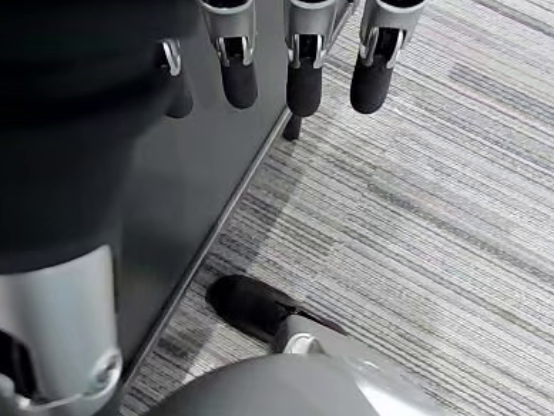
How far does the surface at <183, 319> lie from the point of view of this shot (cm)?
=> ~56.8 cm.
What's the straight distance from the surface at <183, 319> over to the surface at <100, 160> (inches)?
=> ~21.2 in.
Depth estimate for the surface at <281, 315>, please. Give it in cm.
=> ~52.8 cm.
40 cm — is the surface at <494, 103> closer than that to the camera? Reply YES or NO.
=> NO.
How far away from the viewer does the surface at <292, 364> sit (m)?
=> ~0.185 m.
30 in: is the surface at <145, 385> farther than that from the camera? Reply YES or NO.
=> NO.
